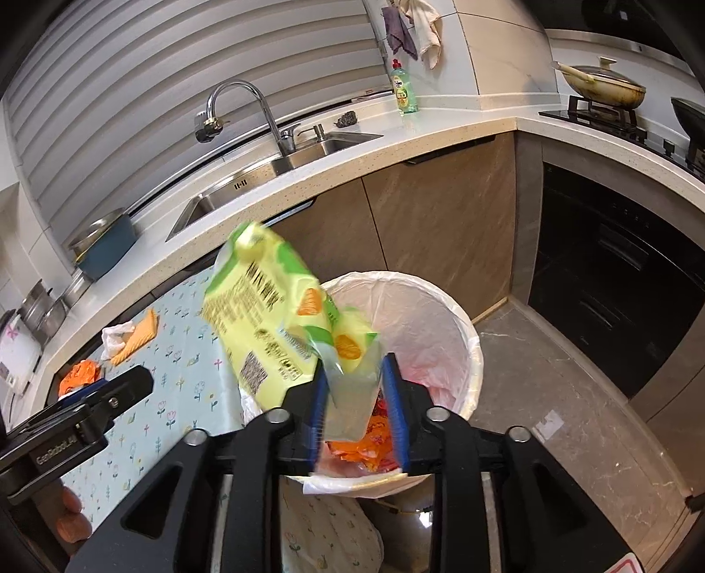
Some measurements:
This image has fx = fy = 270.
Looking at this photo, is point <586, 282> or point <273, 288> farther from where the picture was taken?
point <586, 282>

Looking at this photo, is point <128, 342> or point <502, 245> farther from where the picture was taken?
point <502, 245>

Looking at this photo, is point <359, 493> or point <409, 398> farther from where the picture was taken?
point <359, 493>

